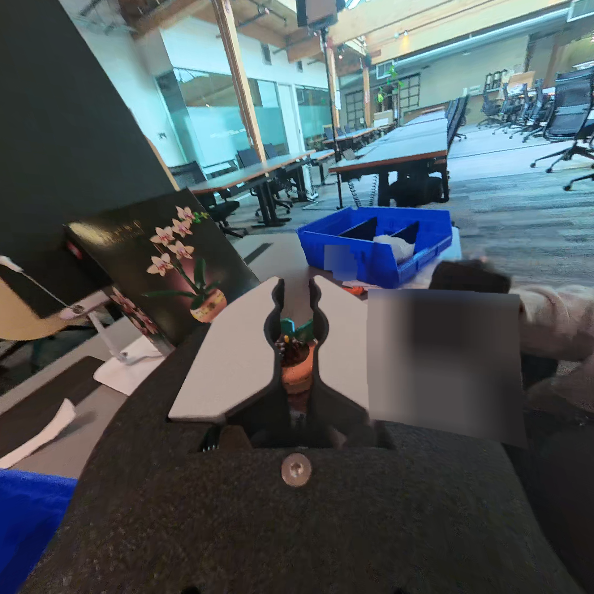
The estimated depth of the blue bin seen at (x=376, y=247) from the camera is 47 centimeters.
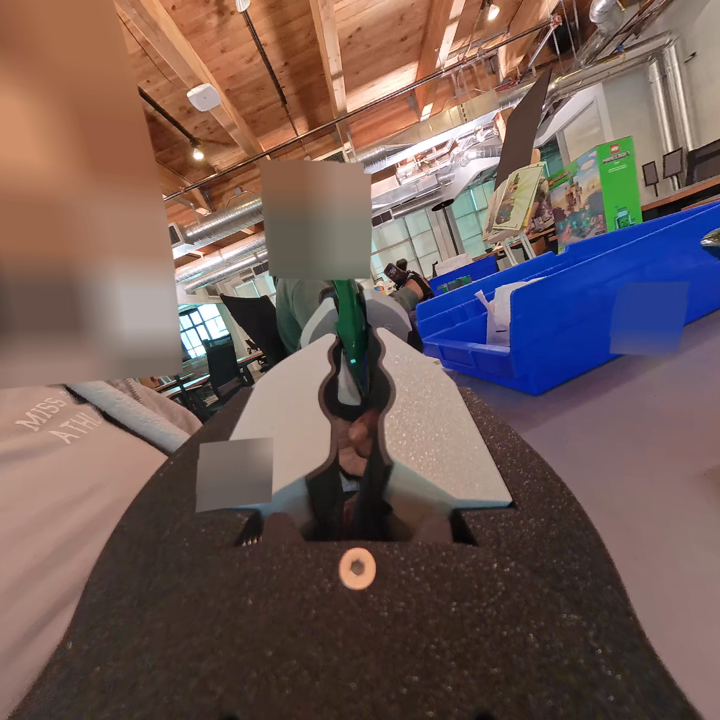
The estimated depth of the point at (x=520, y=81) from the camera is 434 centimeters.
